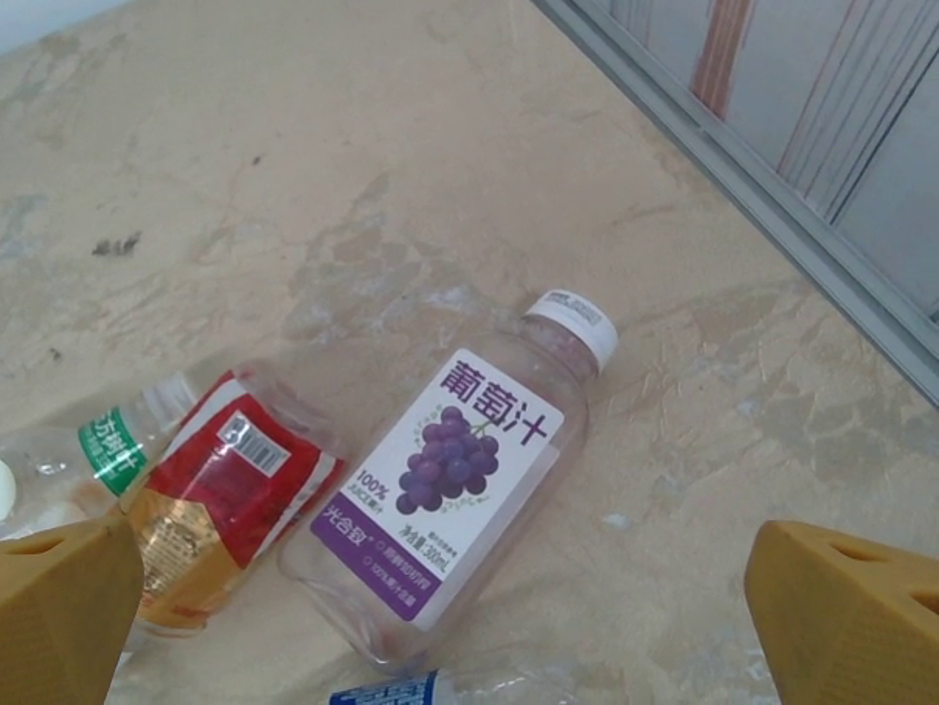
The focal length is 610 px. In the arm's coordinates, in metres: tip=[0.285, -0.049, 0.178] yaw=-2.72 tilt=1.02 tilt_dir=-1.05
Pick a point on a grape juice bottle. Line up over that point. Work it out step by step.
Grape juice bottle: pixel (399, 553)
Spot straight below the gripper: (512, 639)
Gap right in the image ≈ -0.036 m
Gap up in the image ≈ 0.024 m
Image right, in the arm's axes = (cos(yaw), sin(yaw)) = (cos(-2.72), sin(-2.72)) = (-0.912, -0.409)
Image up, in the arm's axes = (-sin(yaw), cos(yaw)) = (0.409, -0.912)
Move = gap right × image right + gap up × image up = -0.036 × (-0.912, -0.409) + 0.024 × (0.409, -0.912) = (0.043, -0.007) m
New position = tip + move = (0.285, -0.049) + (0.043, -0.007) = (0.328, -0.056) m
Length of the move = √(0.043² + (-0.007)²) = 0.044 m
Lined up before moving (within 0.02 m)? 0.044 ≥ 0.02, so no
